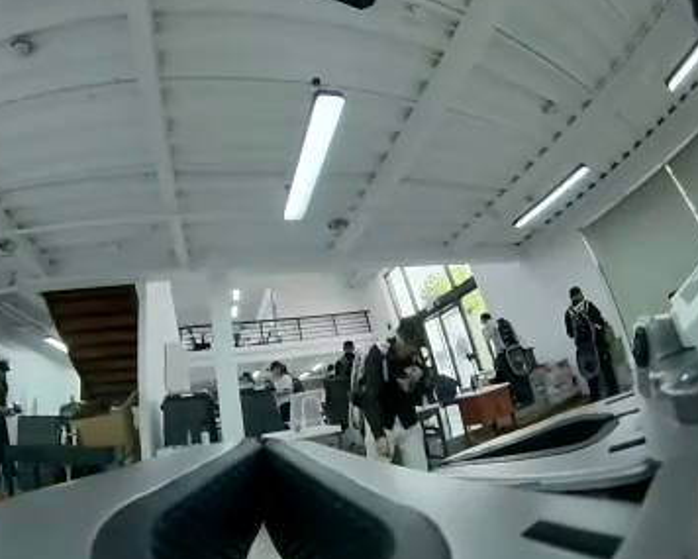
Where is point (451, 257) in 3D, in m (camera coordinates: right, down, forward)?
(1.582, -0.330, 4.678)

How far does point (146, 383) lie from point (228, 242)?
1.825 m

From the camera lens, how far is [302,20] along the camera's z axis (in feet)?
4.568

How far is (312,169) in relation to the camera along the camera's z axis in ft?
6.871

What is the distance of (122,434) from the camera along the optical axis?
6.486ft

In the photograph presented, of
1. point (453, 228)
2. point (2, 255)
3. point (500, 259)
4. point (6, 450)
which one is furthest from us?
point (500, 259)

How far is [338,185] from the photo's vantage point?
2.838 metres

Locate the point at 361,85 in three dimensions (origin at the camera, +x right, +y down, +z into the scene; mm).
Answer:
(152, -1344, 1920)

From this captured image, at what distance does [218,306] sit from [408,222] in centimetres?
254.3

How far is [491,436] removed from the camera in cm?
358.5

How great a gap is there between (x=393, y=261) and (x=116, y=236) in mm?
3466

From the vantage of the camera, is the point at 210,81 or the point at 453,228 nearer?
the point at 210,81

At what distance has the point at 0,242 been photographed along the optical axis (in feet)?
4.426

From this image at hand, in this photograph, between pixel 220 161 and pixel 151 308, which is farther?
pixel 151 308

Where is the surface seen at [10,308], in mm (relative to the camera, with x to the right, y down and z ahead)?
(-4257, 354, 2190)

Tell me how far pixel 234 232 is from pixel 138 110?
168.0 cm

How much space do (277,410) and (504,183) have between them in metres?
3.765

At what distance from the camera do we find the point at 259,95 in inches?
68.33

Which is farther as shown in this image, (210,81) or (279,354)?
(279,354)

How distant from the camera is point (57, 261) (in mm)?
2297

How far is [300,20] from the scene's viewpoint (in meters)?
1.388

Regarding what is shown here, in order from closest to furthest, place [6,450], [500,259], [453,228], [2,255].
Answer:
[6,450] < [2,255] < [453,228] < [500,259]

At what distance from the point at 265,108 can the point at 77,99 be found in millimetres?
1260
